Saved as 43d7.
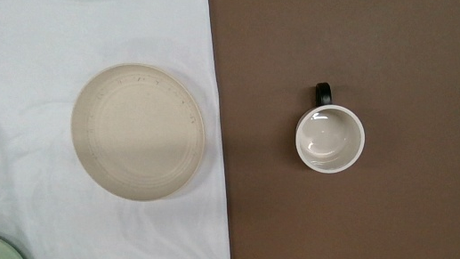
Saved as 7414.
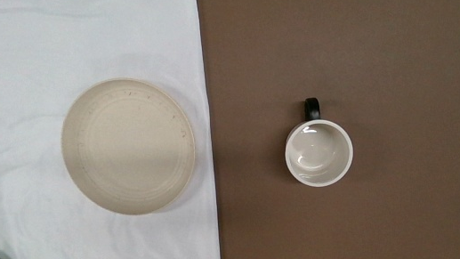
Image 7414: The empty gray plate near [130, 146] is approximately 221 millimeters in width.
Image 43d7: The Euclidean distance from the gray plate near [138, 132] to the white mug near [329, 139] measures 317 millimeters.
